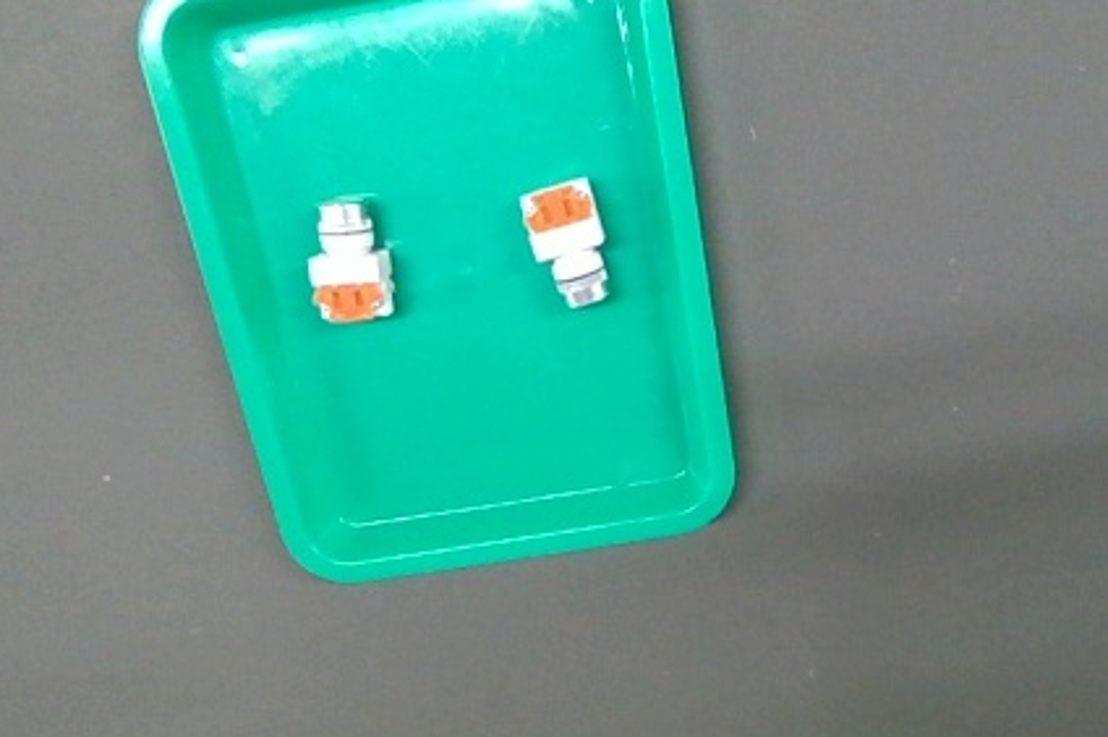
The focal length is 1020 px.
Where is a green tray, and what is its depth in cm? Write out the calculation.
Pixel: (435, 77)
Edges: (209, 293), (695, 207)
Size in pixels = sqrt((695 - 209)**2 + (293 - 207)**2) = 494 px
Actual size ~ 26.2 cm
Distance from the camera = focal length * actual size / size in pixels = 1020 * 26.2 / 494 = 54.1 cm
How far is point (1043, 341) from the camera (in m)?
0.58
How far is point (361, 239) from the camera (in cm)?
53.4
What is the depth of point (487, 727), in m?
0.66
